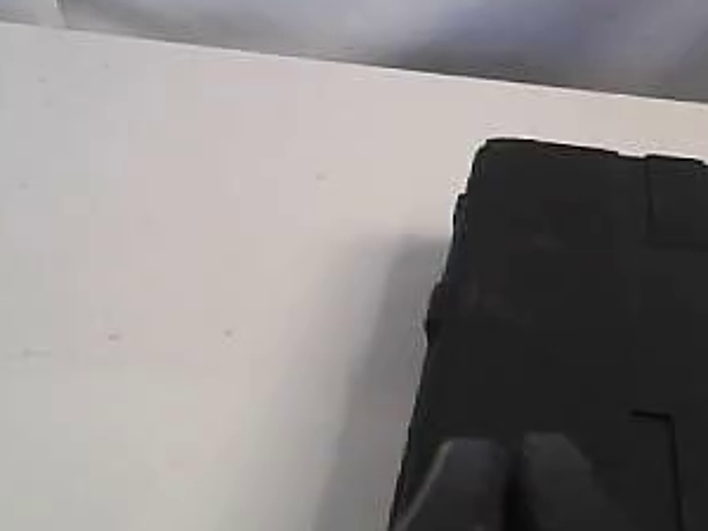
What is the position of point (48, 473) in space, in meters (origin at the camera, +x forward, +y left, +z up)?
(0.397, 0.098, -0.068)

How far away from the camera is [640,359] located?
34.7 centimetres

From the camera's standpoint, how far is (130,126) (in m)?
0.617

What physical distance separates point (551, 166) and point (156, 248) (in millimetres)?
175

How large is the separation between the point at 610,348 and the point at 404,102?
1.076ft

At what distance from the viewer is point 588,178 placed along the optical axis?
451 mm

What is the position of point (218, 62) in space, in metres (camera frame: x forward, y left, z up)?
(0.694, 0.078, 0.119)

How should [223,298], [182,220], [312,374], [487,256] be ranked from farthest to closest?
1. [182,220]
2. [223,298]
3. [312,374]
4. [487,256]

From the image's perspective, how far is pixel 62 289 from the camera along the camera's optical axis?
0.488 meters

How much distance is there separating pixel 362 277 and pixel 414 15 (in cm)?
39.6

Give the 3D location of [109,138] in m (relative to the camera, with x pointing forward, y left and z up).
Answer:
(0.606, 0.121, 0.064)

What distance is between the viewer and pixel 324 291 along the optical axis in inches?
19.27

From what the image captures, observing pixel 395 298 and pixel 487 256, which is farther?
pixel 395 298

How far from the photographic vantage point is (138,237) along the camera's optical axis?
0.524 m

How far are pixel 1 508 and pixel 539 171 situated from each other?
0.743 feet

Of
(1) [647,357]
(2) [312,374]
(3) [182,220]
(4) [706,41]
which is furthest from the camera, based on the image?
(4) [706,41]

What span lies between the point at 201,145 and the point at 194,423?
21.8cm

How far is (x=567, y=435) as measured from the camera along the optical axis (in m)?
0.316

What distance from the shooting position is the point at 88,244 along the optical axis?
0.517 metres

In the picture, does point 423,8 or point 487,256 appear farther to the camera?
point 423,8

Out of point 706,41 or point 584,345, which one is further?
point 706,41

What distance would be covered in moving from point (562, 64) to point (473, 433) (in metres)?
0.579

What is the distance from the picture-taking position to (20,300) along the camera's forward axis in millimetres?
481
